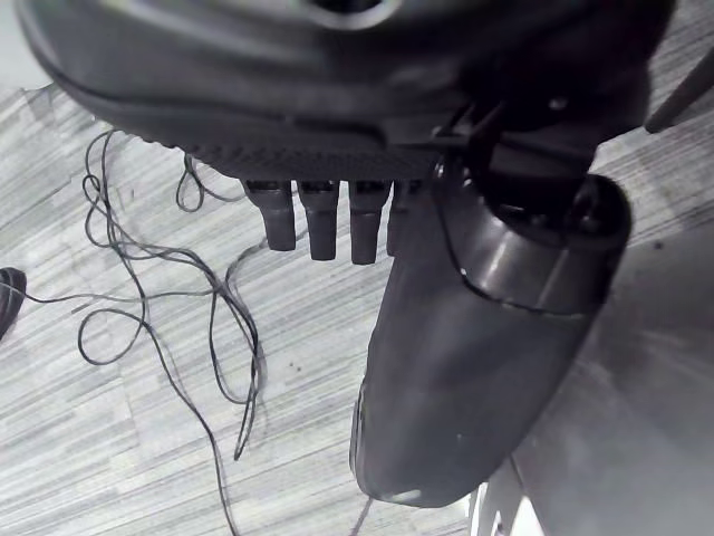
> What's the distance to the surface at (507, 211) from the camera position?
6.4 cm
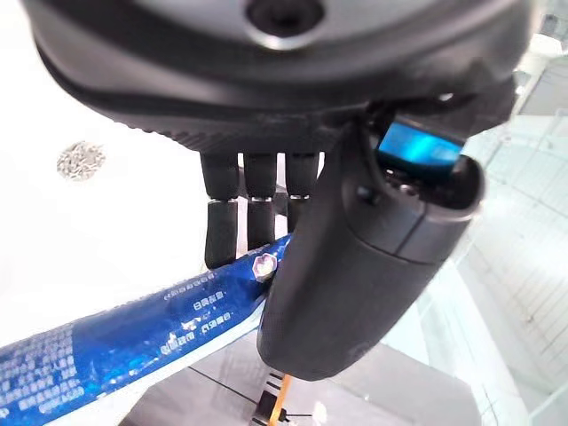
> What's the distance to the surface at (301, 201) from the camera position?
14.1 cm
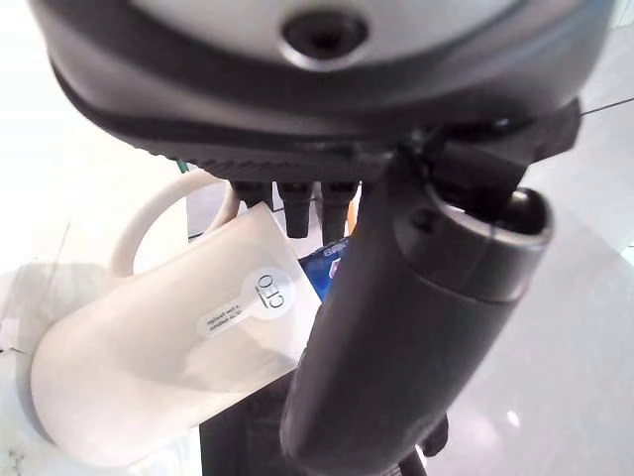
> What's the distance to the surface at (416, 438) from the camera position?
7.6 cm
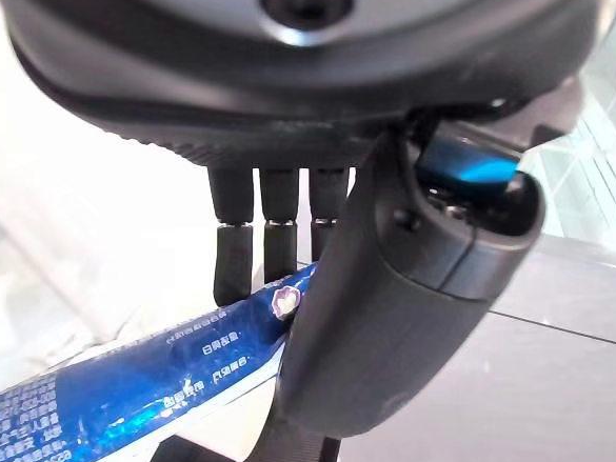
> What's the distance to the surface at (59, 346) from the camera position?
20.9 cm
